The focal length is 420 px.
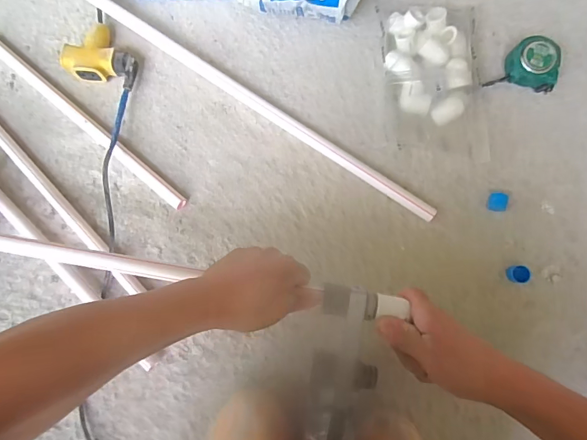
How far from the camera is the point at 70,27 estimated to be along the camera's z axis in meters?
0.69

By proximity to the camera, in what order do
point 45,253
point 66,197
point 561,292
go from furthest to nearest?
point 66,197
point 561,292
point 45,253

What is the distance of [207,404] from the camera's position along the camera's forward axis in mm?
582

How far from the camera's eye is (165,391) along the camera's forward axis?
1.912 ft

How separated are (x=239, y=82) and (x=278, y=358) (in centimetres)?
41.2

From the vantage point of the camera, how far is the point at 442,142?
1.964 ft

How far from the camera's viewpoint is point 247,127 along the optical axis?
641mm

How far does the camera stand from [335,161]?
2.027 feet

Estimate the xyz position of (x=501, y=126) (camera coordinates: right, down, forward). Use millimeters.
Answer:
(289, -131, 604)

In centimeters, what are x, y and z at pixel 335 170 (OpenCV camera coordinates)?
(6.0, -7.1, 61.8)

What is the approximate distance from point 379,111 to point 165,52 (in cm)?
34.6

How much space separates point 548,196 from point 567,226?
1.82 inches

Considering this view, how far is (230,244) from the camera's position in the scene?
615 millimetres

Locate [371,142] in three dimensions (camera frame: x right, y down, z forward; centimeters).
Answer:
(11.0, -11.2, 61.4)

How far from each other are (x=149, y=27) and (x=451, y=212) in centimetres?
54.9

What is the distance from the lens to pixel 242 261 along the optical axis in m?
0.44

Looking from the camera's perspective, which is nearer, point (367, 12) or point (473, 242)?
point (473, 242)

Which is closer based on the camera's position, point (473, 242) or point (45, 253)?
point (45, 253)

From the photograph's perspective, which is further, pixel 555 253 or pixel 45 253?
pixel 555 253

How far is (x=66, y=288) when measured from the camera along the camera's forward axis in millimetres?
615

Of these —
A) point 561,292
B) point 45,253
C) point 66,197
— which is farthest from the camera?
point 66,197

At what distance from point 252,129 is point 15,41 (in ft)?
1.43

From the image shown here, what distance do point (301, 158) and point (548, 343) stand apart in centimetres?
40.8
